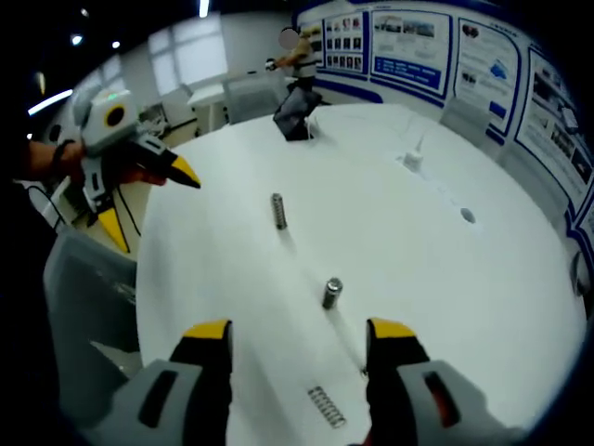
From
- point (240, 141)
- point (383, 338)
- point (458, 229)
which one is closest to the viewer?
point (383, 338)

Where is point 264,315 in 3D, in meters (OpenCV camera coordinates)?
(-0.041, 0.095, 0.201)

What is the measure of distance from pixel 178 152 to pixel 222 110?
6.489ft

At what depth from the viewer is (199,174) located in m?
0.40

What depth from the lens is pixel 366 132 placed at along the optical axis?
0.51 meters

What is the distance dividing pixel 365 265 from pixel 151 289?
30.7cm

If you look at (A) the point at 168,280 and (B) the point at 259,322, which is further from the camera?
(A) the point at 168,280

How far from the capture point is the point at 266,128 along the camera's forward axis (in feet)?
1.80

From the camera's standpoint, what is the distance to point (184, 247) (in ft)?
0.88

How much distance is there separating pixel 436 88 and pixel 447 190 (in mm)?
1992

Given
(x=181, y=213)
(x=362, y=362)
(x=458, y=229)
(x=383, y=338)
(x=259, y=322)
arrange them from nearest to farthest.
(x=383, y=338), (x=362, y=362), (x=259, y=322), (x=458, y=229), (x=181, y=213)

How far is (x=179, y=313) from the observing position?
0.20 meters

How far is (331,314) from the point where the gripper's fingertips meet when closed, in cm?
8.6

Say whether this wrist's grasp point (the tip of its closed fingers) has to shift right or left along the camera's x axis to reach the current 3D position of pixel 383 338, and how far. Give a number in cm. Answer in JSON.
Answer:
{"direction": "right", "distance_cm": 3.7}

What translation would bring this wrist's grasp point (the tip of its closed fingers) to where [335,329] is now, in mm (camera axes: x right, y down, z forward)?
(34, 44, 62)

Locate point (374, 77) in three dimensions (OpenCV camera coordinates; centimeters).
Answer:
(99.9, -205.9, 189.2)

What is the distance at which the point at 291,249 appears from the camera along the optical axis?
258mm

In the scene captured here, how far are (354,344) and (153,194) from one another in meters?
0.50

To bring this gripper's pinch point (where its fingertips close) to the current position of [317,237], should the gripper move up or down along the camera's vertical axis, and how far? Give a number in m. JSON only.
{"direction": "up", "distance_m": 0.052}

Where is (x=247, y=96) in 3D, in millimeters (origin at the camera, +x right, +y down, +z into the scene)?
(-360, -909, 1061)

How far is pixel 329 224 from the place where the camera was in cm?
28.3

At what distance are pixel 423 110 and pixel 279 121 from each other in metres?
2.05

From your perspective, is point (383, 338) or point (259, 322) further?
point (259, 322)

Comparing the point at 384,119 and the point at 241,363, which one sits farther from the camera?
the point at 384,119

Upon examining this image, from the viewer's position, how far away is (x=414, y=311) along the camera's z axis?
0.19 m

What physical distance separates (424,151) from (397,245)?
377 millimetres

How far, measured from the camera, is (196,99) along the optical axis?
1418 mm
